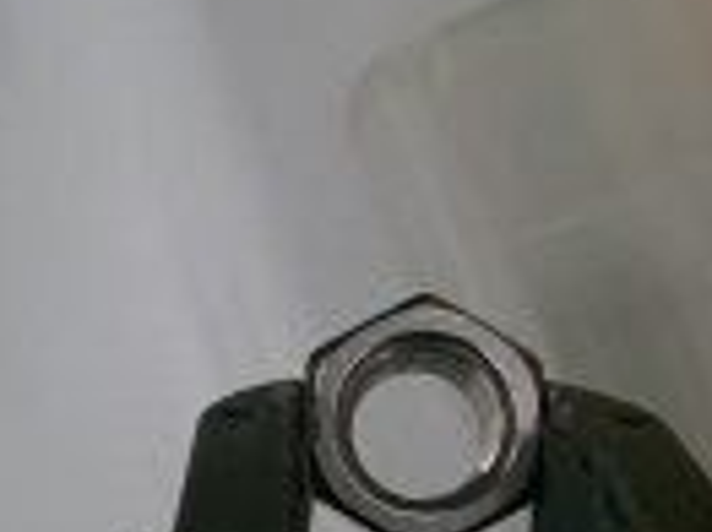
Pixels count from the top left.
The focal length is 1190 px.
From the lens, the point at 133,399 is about 25 cm away.
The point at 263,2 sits 29 cm from the camera.
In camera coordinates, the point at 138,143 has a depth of 28 cm.
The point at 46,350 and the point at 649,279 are 13 cm apart.
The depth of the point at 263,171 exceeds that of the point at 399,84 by 11 cm.
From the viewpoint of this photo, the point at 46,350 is 26 cm away.
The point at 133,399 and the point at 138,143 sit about 6 cm from each other.
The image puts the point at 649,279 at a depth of 25 cm.
